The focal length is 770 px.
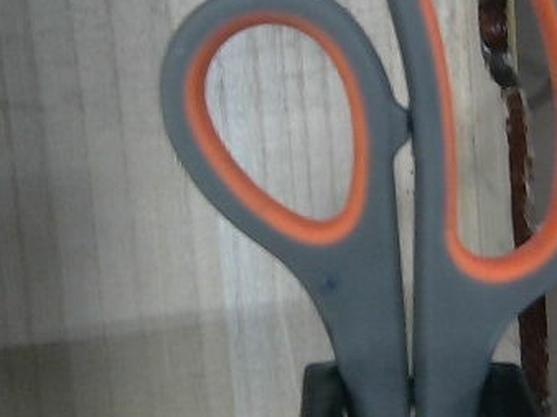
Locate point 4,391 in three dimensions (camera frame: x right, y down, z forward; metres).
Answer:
(-0.097, 0.065, 0.292)

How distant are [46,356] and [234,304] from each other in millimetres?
69

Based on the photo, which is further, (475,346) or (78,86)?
(78,86)

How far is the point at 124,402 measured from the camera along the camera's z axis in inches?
11.56

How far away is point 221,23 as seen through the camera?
141 millimetres

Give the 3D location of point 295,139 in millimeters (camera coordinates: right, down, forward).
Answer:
(6, -25, 278)

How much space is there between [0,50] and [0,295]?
8.6 cm

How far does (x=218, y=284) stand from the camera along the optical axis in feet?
0.94

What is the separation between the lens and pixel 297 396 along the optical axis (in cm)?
29.4

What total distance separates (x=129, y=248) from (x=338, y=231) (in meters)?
0.16

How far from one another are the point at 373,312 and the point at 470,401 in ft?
0.08

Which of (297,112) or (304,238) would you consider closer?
(304,238)

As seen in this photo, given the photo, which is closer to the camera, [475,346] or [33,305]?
[475,346]

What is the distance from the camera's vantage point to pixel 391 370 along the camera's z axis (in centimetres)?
14.4

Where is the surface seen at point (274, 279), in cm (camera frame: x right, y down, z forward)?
(-0.1, 2.6, 28.7)

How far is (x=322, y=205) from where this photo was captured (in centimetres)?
28.3

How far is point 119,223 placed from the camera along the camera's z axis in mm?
282

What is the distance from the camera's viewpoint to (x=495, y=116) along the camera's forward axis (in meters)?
0.22

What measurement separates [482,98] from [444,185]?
9.8 cm

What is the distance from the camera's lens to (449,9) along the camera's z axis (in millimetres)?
236

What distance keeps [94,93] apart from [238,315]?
0.312 feet
